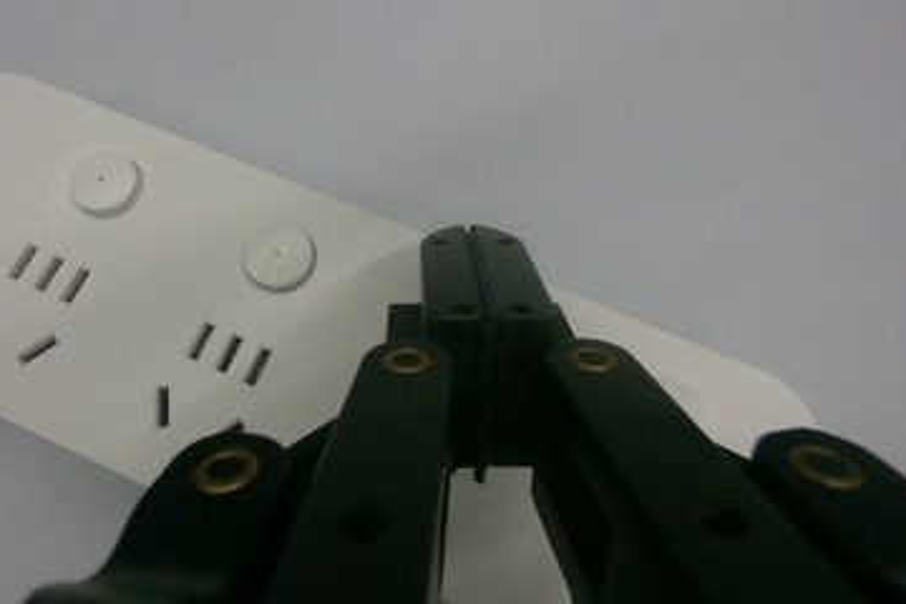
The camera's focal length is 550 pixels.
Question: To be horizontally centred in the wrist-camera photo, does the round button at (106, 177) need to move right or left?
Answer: right

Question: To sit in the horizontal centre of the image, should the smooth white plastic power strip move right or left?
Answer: right

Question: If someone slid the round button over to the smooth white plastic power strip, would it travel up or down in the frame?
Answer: down

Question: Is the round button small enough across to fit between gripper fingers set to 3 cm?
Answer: yes

